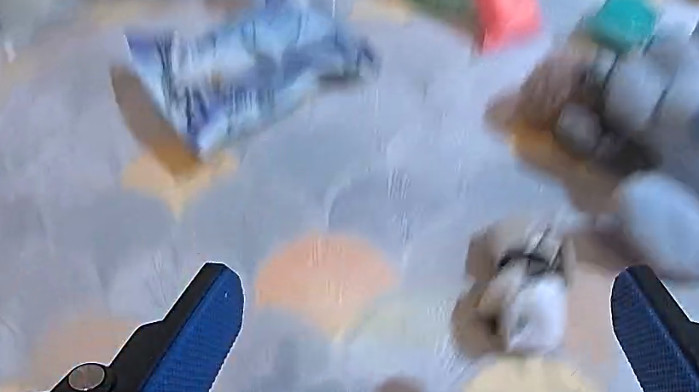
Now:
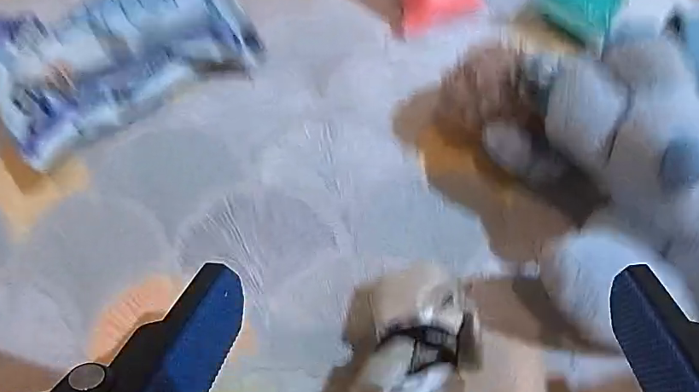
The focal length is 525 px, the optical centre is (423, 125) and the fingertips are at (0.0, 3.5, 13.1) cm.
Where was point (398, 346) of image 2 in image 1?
[513, 266]
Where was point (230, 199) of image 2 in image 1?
[365, 176]
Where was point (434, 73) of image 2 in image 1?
[515, 76]
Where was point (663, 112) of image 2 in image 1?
[691, 90]
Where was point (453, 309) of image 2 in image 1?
[553, 236]
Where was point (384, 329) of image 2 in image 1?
[501, 255]
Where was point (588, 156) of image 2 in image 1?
[640, 126]
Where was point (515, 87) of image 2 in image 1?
[582, 79]
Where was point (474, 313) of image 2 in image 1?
[568, 240]
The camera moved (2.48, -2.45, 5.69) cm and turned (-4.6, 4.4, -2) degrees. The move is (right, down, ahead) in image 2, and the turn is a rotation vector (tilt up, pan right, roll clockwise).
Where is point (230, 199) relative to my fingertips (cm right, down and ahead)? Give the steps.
Same point in image 1: (365, 176)
Lens distortion: too large to triangulate
Depth ≈ 18.3 cm
Right of the camera ≈ -7.1 cm
Down from the camera ≈ 2.7 cm
Offset = (right, down, depth) - fingertips = (-7.1, 2.7, 18.3) - (0.0, 3.5, 13.1) = (-7.1, -0.8, 5.2) cm
If I closed now, would that point be between the fingertips? no
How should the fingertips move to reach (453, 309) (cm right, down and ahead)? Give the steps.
Same point in image 1: (553, 236)
Lens distortion: small
Without the rotation = (553, 236) rotated by (4.6, -4.4, 2) degrees = (506, 195)
Parallax in y = 195 - 309 = -114 px
Pixels from centre = 195 - 125 = 70 px
Depth = (focal length × move down - pixels from centre × move ahead) / parallax = (525 × (-2.45) - 70 × 5.69) / (-114) = (-1286.25 - 398.3) / (-114) = -1684.55 / (-114) = 14.8 cm
Right of the camera ≈ 0.9 cm
Down from the camera ≈ 5.4 cm
Offset = (right, down, depth) - fingertips = (0.9, 5.4, 14.8) - (0.0, 3.5, 13.1) = (0.9, 1.9, 1.7) cm
If I closed now, would that point be between the fingertips? no
